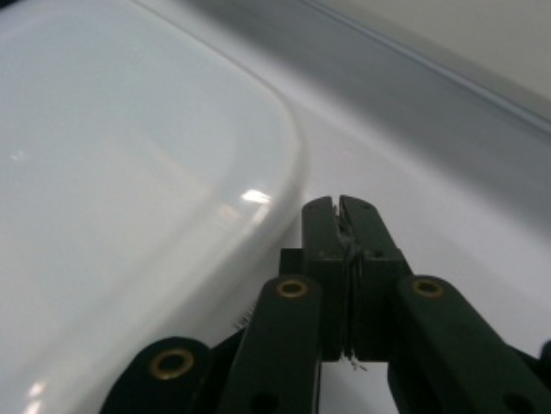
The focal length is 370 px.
From this vantage point, how far off is the point at (417, 199) (cm)? Number only.
14.5

camera to the point at (526, 288) distance pls
In cm, please. Number only.
12.2

Is the gap between the camera and the point at (460, 185) smaller than 30 cm? (Y/N)
Y

Estimate depth: the point at (412, 137). In cm, please. Number only.
15.9

Which one's further back, the point at (408, 361) or the point at (445, 125)?
point at (445, 125)

Find out if the point at (328, 285) is farther than 10 cm from the camera
(Y/N)
N

